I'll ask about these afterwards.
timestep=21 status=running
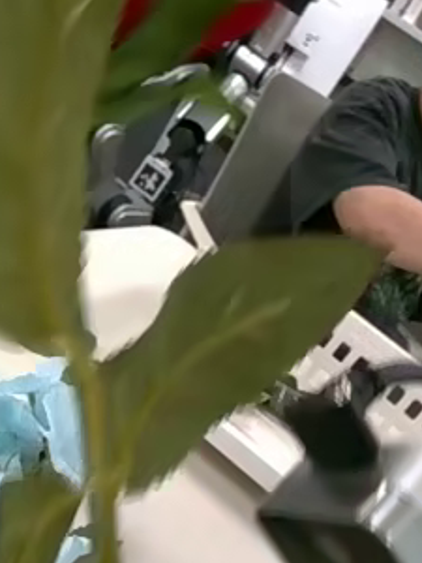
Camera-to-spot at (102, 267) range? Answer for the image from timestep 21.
0.838 m.

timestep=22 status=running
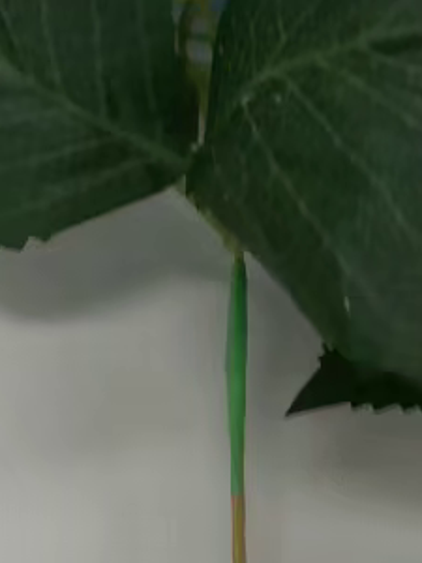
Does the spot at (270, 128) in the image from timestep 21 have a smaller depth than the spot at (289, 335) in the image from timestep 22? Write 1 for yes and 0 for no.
0

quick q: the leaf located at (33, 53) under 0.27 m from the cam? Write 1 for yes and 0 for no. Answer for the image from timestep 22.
1

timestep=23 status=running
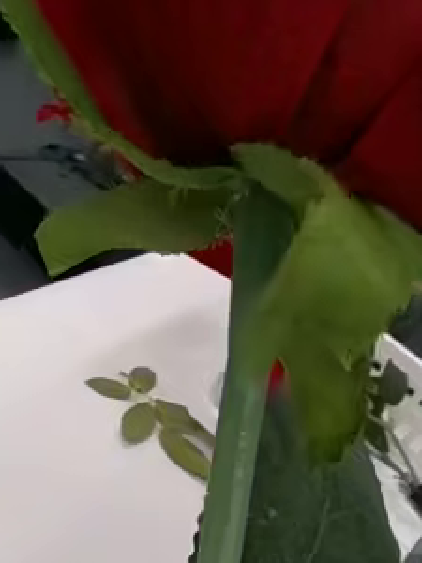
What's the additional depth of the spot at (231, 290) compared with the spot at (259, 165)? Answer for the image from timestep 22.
0.073 m.

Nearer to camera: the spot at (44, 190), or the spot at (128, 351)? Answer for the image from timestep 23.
The spot at (128, 351).

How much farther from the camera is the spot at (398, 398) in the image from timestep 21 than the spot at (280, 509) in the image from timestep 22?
0.650 m.

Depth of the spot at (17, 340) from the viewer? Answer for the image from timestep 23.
0.710 m.

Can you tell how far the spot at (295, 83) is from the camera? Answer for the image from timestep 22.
0.098 m.

